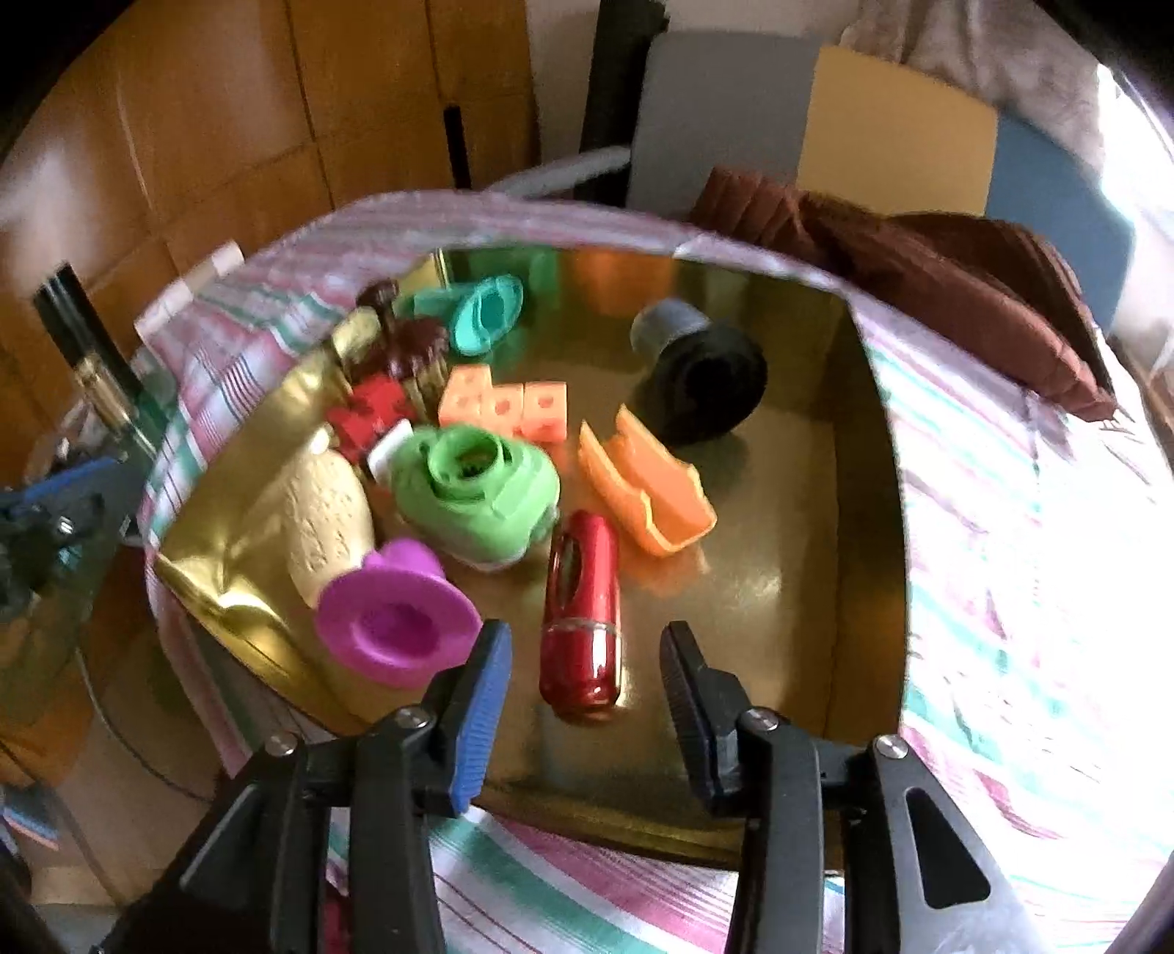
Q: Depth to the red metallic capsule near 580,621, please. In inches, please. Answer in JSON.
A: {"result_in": 5.4}
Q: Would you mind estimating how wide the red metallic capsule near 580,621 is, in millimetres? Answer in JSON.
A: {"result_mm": 24}
